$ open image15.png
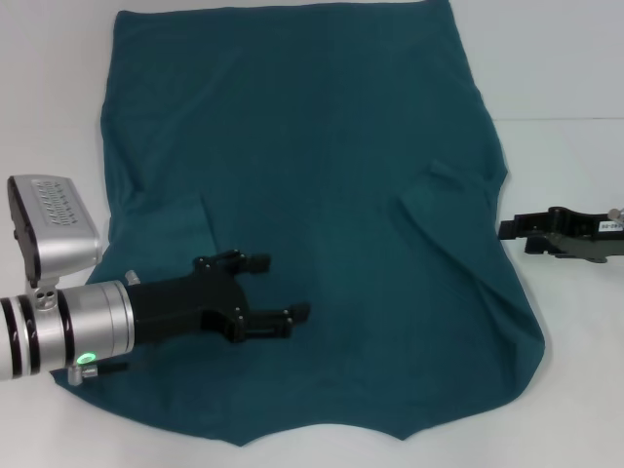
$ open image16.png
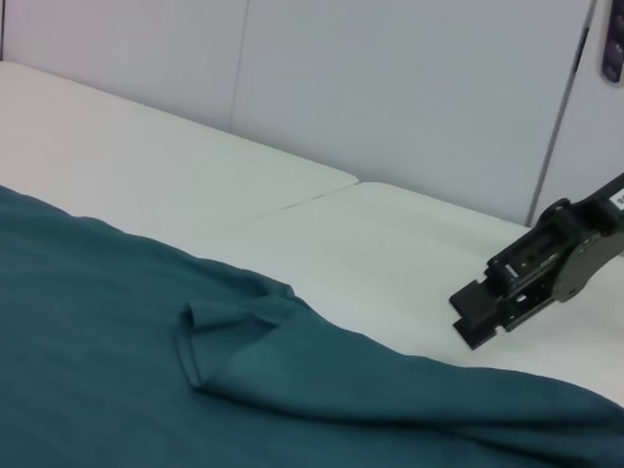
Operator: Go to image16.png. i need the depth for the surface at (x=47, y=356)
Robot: Approx. 0.406 m.
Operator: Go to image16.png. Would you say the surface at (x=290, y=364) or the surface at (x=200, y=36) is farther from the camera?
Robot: The surface at (x=200, y=36).
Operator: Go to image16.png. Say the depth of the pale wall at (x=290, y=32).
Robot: Approx. 0.898 m.
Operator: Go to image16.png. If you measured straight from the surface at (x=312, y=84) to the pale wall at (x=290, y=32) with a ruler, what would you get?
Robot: Approx. 0.066 m.
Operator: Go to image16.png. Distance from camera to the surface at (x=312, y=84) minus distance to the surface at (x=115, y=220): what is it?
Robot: Approx. 0.287 m.
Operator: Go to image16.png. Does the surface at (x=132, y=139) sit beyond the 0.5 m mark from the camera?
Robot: Yes.
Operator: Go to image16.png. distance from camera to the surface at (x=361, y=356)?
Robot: Approx. 0.453 m.
